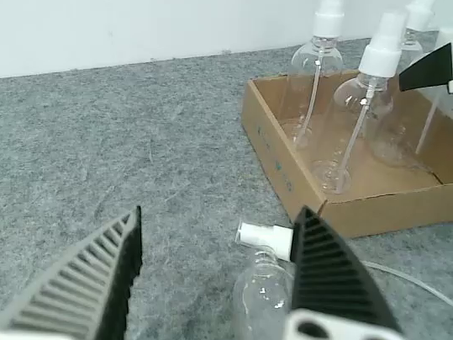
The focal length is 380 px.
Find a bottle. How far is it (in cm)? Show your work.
Location: (317, 60)
Edges: (295, 53), (340, 74)
Size in the image = sqrt((340 - 295)**2 + (74 - 53)**2) = 50 px
True size ~ 3.8 cm
Depth = focal length * true size / size in the image = 380 * 3.8 / 50 = 28.9 cm
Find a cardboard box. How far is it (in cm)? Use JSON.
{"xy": [387, 199], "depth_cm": 23.4}
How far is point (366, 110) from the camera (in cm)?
24.6
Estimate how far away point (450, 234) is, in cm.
26.4
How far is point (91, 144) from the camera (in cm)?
32.1
